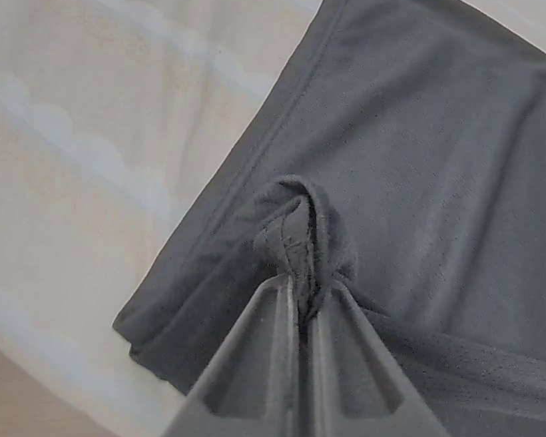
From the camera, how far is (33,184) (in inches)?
5.35

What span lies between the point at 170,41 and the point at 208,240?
105 millimetres

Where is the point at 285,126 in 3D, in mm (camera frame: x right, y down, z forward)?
(6, -44, 163)

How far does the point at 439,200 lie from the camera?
171mm

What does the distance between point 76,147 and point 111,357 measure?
0.289 feet

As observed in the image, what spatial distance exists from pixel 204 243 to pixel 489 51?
24.3 centimetres

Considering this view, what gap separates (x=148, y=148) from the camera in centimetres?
15.0

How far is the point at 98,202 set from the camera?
0.464 feet

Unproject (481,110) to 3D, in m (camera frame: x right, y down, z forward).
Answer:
(0.136, -0.064, 0.194)

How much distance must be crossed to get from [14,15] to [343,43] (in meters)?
0.19

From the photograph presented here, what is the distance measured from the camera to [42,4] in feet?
0.49

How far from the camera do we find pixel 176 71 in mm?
160

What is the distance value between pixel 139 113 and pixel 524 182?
227 millimetres

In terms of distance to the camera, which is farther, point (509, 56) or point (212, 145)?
point (509, 56)

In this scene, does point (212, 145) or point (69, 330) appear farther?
point (212, 145)

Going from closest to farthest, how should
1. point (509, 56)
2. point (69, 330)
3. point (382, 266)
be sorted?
point (69, 330)
point (382, 266)
point (509, 56)

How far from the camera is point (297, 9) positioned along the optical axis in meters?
0.19

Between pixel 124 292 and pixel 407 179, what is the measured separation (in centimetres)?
14.0

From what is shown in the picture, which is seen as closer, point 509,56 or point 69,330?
point 69,330

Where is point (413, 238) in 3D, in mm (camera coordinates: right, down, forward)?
(67, 12, 163)

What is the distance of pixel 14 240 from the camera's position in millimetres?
131

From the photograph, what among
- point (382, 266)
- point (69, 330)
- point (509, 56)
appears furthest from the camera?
point (509, 56)

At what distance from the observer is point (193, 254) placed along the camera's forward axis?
142mm
